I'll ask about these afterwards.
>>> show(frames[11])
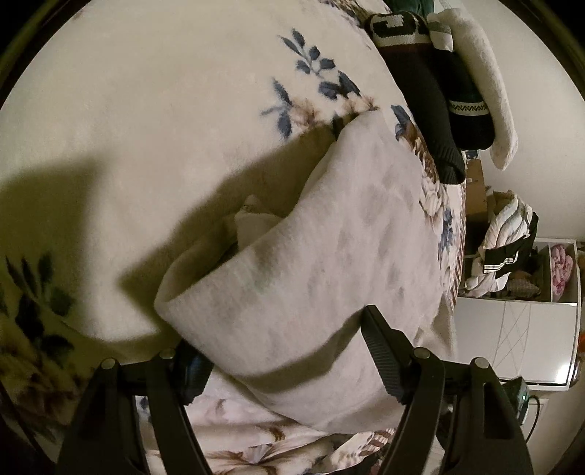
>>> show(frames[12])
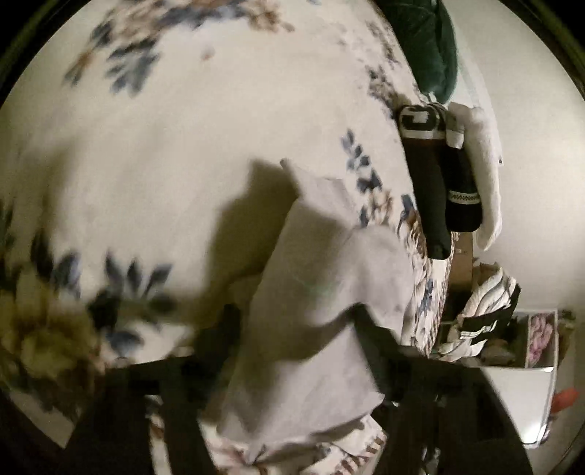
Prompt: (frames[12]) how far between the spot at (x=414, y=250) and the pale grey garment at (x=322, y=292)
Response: 32.6 centimeters

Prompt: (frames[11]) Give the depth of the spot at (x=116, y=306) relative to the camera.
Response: 7.8 centimeters

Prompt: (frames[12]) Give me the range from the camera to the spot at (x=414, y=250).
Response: 36.4 centimeters

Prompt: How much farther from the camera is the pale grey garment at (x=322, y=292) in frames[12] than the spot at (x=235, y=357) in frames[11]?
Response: 2.9 centimeters

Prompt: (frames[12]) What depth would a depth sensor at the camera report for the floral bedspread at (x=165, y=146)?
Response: 10.7 centimeters

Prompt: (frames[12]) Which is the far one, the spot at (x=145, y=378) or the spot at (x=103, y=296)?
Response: the spot at (x=103, y=296)

